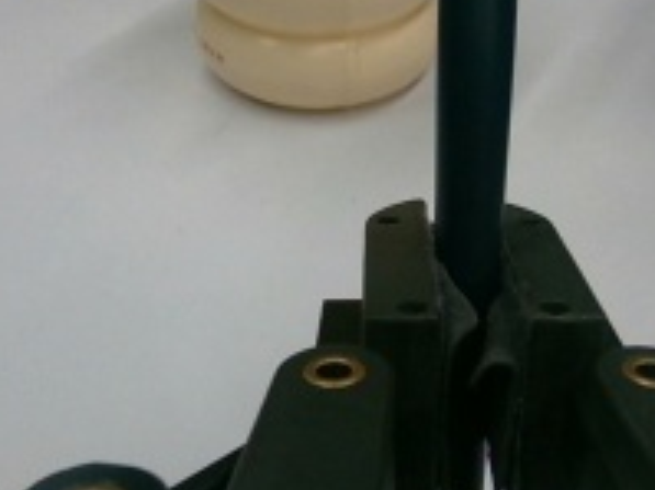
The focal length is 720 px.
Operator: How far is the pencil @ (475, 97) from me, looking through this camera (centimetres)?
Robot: Approximately 7.9 cm.
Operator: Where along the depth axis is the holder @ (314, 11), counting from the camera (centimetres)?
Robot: Approximately 26.0 cm.
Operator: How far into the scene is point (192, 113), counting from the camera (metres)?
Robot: Approximately 0.302 m.
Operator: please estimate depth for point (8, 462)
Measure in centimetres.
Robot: Approximately 19.0 cm.
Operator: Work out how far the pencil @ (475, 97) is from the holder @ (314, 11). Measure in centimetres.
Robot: Approximately 19.3 cm.
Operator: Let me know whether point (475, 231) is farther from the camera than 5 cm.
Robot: Yes.
